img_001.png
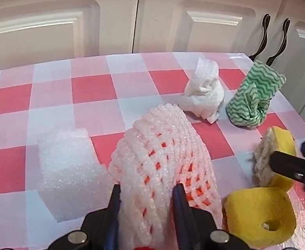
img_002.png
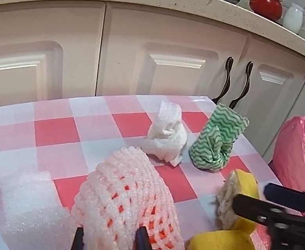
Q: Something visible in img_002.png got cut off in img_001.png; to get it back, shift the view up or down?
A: up
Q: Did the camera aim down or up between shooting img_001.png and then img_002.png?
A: up
